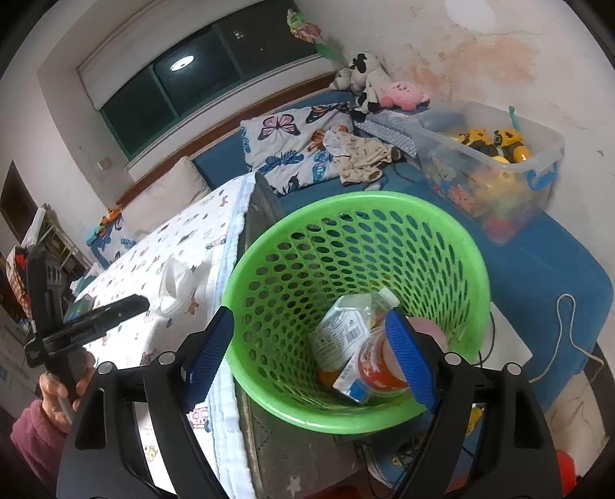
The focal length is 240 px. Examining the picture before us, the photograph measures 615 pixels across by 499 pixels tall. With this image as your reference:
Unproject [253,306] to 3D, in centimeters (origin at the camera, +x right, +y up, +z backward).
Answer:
(-6.7, -6.9, -27.0)

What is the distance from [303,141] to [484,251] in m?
0.948

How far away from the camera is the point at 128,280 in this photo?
47.5 centimetres

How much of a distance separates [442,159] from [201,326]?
663 millimetres

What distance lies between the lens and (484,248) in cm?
48.4

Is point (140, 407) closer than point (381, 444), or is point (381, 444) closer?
point (140, 407)

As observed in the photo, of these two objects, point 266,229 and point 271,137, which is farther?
point 271,137

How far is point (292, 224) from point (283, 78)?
1.864 meters

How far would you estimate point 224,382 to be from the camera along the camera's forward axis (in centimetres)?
18.9

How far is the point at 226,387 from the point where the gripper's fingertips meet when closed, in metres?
0.134

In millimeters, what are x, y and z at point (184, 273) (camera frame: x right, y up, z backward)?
(-182, -37, -311)

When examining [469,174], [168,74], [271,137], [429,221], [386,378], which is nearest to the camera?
[386,378]

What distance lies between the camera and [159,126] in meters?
1.665

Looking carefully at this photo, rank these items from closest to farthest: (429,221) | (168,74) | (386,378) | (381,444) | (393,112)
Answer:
(386,378) < (429,221) < (381,444) < (393,112) < (168,74)

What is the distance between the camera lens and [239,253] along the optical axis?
343 millimetres

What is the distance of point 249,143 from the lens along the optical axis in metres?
1.132

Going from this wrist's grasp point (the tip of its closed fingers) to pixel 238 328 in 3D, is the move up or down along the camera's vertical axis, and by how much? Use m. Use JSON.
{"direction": "down", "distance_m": 0.046}

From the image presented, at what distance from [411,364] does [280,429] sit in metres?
0.180

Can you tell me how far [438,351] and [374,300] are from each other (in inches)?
10.27

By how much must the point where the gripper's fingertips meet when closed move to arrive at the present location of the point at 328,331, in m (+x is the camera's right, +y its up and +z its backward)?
(0.027, -0.086, -0.206)

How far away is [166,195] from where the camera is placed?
113.6 cm

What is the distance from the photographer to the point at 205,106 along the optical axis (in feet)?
5.252

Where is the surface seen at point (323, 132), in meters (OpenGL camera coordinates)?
(0.070, 0.582, -1.090)

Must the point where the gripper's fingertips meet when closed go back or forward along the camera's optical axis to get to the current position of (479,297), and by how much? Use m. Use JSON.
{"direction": "forward", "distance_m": 0.025}

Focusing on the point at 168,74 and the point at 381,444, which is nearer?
the point at 381,444

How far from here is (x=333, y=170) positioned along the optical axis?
1024 millimetres

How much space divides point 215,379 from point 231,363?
1.35 inches
